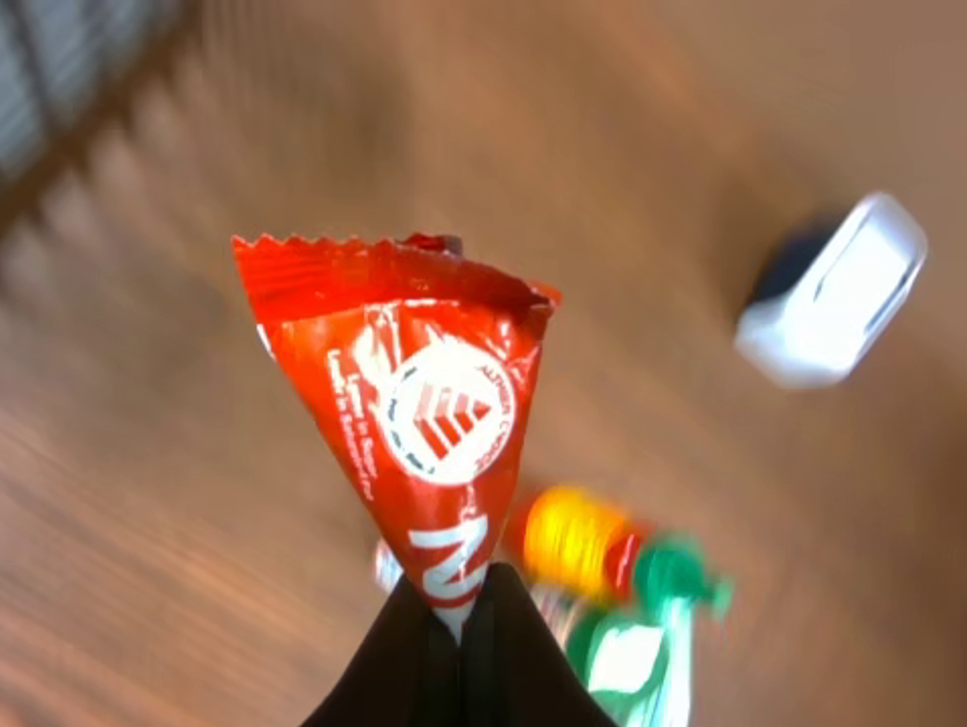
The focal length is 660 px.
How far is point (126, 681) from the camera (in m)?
0.367
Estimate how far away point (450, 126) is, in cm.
45.9
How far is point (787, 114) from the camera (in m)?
0.542
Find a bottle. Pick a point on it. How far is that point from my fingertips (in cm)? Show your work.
Where the fingertips would meet: at (456, 598), depth ≈ 9.5 cm
Bottle: at (589, 549), depth ≈ 36.9 cm
Forward = object depth - fingertip depth = 36.9 - 9.5 = 27.4 cm
Right of the fingertips ≈ 7.2 cm
Down from the fingertips ≈ 6.9 cm
Straight-line distance = √(forward² + right² + down²) = √(27.4² + 7.2² + 6.9²) = 29.2 cm
